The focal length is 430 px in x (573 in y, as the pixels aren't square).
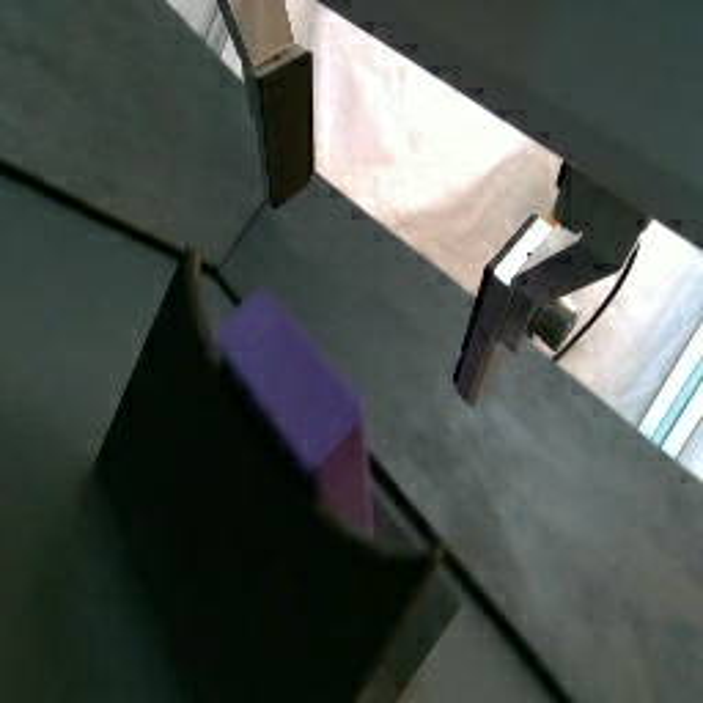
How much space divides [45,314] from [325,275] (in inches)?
11.66

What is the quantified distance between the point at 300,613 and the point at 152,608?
0.057m

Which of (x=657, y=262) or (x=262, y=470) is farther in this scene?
(x=657, y=262)

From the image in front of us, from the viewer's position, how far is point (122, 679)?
0.383 ft

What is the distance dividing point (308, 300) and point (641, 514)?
0.327 metres

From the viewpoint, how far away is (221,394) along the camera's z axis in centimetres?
13.8

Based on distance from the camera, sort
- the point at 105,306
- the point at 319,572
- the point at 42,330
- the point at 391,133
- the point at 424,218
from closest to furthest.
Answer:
the point at 319,572, the point at 42,330, the point at 105,306, the point at 424,218, the point at 391,133

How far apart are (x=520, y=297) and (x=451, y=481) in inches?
10.21

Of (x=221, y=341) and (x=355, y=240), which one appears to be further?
(x=355, y=240)

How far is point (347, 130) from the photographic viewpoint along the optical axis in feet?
2.259

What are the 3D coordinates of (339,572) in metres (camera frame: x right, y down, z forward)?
(-0.001, 0.042, 0.110)

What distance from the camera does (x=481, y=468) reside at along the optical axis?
35.2 centimetres

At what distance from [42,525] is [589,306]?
0.536 metres

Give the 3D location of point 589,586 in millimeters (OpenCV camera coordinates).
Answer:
(175, 124, 303)

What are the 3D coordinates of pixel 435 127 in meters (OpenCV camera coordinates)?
(0.132, -0.245, 0.616)

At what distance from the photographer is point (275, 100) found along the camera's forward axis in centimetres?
13.3

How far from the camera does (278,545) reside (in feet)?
0.394

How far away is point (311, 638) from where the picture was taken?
0.111 metres

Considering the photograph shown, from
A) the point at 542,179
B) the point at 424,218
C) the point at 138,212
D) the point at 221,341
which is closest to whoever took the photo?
the point at 221,341

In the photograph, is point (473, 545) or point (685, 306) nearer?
point (473, 545)

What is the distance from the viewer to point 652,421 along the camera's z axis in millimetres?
422

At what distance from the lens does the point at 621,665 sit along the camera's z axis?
0.276m

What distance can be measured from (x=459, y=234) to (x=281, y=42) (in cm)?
46.7
